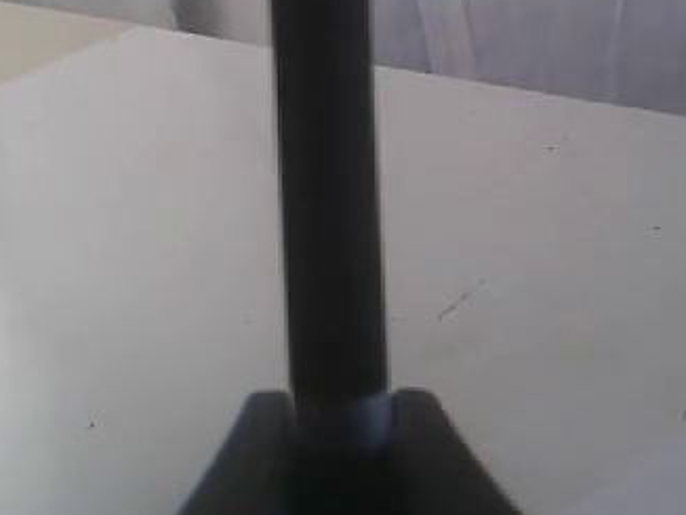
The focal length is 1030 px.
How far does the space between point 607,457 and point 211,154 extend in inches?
19.51

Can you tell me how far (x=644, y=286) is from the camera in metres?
0.582

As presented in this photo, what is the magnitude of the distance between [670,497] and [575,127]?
1.270 ft

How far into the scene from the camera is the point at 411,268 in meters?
0.652

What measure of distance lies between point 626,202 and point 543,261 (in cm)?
8.2

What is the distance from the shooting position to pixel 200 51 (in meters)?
1.150

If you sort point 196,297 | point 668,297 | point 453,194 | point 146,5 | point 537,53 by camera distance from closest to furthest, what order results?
point 668,297 → point 196,297 → point 453,194 → point 537,53 → point 146,5

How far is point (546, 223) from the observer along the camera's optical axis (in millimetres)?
663

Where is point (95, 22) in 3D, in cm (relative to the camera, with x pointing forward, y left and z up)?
(136.7, 33.1, 31.5)

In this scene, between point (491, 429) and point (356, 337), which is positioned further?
point (491, 429)

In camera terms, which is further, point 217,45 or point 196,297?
point 217,45

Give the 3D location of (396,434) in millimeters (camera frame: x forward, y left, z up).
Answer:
(104, -5, -17)

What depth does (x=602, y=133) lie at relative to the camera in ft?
2.486

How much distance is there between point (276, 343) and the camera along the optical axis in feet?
1.989

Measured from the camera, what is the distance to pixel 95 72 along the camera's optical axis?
116.6cm

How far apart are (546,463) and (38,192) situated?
56.1cm

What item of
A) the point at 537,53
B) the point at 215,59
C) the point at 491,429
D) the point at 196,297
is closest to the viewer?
the point at 491,429

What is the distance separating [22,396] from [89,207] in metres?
0.252

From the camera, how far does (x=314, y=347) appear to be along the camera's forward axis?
96mm

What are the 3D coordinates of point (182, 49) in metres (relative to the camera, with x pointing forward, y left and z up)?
(1.174, 0.185, 0.239)

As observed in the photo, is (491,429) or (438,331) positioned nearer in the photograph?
(491,429)

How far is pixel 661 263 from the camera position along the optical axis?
1.966 feet

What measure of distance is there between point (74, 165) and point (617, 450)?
1.975 ft
